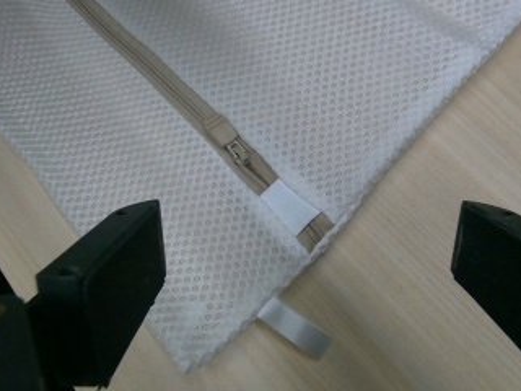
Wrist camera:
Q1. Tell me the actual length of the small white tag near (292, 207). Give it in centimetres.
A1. 2.4

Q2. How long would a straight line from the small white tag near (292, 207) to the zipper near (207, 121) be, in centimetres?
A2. 6.0

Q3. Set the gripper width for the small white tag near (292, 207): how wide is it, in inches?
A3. 0.5

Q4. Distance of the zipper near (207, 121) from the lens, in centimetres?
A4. 17.5

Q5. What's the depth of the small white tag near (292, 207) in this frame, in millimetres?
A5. 161

